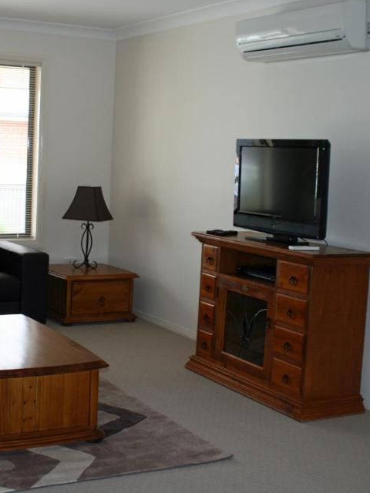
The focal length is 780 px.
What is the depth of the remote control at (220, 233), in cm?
507.8
